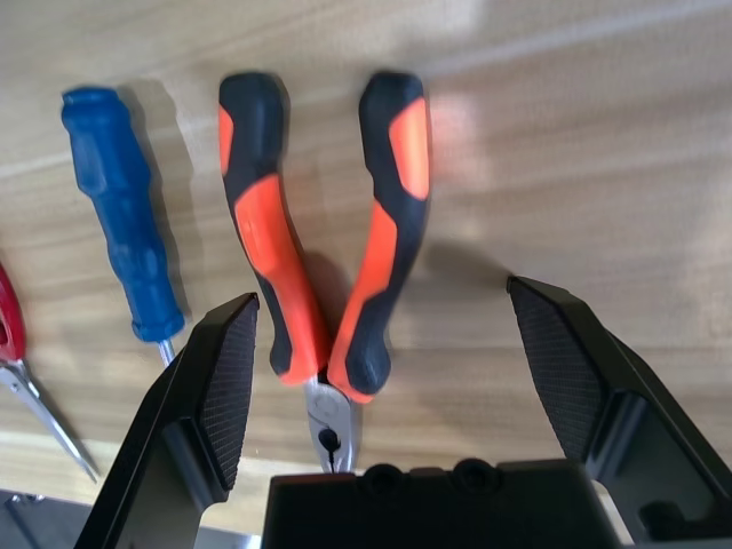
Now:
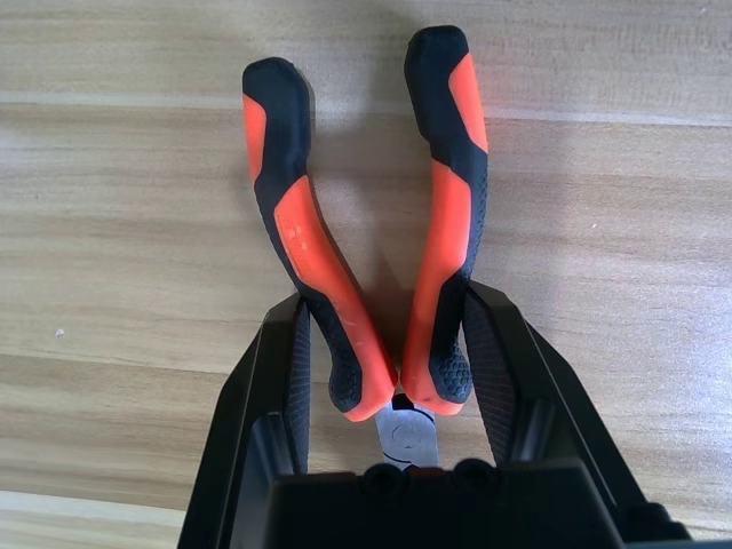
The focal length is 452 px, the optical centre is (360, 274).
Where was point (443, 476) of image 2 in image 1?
on the gripper
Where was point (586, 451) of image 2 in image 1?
on the gripper
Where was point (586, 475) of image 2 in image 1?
on the gripper
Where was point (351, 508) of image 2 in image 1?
on the gripper
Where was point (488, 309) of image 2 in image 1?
on the gripper
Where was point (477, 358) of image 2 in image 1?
on the gripper
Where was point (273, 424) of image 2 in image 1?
on the gripper
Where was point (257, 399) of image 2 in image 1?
on the gripper
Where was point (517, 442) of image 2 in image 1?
on the gripper
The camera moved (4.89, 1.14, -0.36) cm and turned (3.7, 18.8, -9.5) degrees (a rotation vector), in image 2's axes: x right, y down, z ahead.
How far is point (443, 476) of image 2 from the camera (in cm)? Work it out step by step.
Same point in image 1: it moves with the camera, so can't triangulate
Depth by eye ≈ 6.3 cm
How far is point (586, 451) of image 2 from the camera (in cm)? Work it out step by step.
Same point in image 1: it moves with the camera, so can't triangulate
Depth by eye ≈ 7.3 cm
